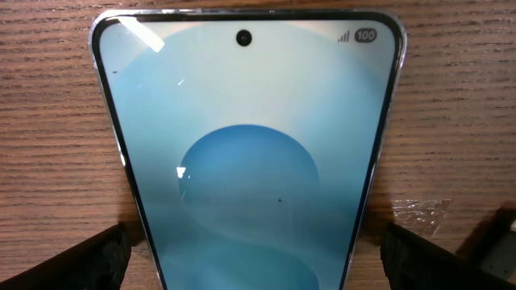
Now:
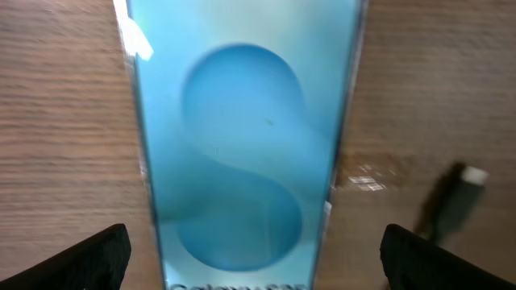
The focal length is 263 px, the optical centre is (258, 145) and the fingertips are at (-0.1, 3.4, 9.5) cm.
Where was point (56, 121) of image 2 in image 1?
[41, 185]
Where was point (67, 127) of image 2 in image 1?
[53, 190]
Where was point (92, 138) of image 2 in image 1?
[80, 200]
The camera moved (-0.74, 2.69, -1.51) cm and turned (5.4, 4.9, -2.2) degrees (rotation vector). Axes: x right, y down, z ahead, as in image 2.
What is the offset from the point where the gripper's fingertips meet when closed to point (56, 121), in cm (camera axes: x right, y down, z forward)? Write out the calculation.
In image 1: (41, 185)
Lens distortion: small
Corrected for the turn = (41, 185) rotated by (-5.4, -4.9, 2.2) degrees = (-7, 205)
Disparity in y = 205 - 121 = 84 px
Pixels from centre = 205 - 145 = 60 px
Depth = (focal length * move down - pixels from centre * move ahead) / disparity = (263 * 2.69 - 60 * (-1.51)) / 84 = (707.47 - (-90.6)) / 84 = 798.07 / 84 = 9.5 cm
Right of the camera = (x - centre x) * depth / focal length = (56 - 258) * 9.5 / 263 = -7.3 cm
Down from the camera = (y - centre y) * depth / focal length = (121 - 145) * 9.5 / 263 = -0.9 cm
Offset = (right, down, depth) - fingertips = (-7.3, -0.9, 9.5) - (-0.1, 3.4, 9.5) = (-7.2, -4.3, 0.0) cm
Is that point where the fingertips would close? no
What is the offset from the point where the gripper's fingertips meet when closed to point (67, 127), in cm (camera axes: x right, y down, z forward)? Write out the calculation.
In image 1: (53, 190)
Lens distortion: small
Corrected for the turn = (53, 190) rotated by (-5.4, -4.9, 2.2) degrees = (7, 211)
Disparity in y = 211 - 127 = 84 px
Pixels from centre = 211 - 145 = 66 px
Depth = (focal length * move down - pixels from centre * move ahead) / disparity = (263 * 2.69 - 66 * (-1.51)) / 84 = (707.47 - (-99.66)) / 84 = 807.13 / 84 = 9.6 cm
Right of the camera = (x - centre x) * depth / focal length = (67 - 258) * 9.6 / 263 = -7.0 cm
Down from the camera = (y - centre y) * depth / focal length = (127 - 145) * 9.6 / 263 = -0.7 cm
Offset = (right, down, depth) - fingertips = (-7.0, -0.7, 9.6) - (-0.1, 3.4, 9.5) = (-6.9, -4.1, 0.1) cm
Is that point where the fingertips would close? no
